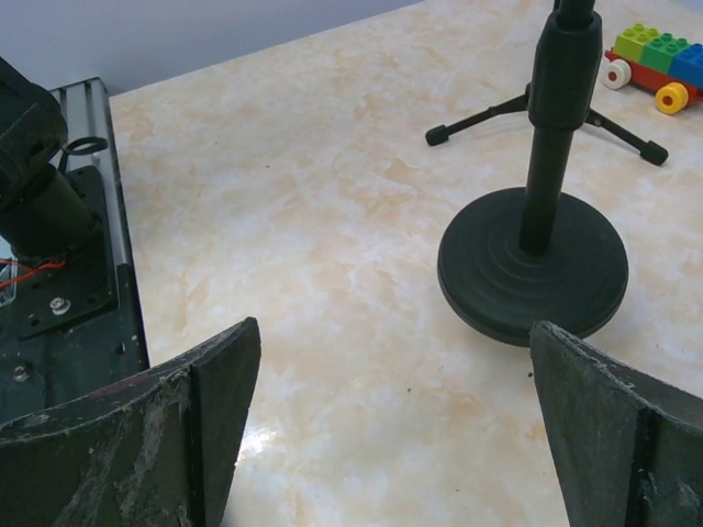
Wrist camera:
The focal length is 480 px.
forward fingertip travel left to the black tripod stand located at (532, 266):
9.3 centimetres
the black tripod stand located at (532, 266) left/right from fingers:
right by 7.4 centimetres
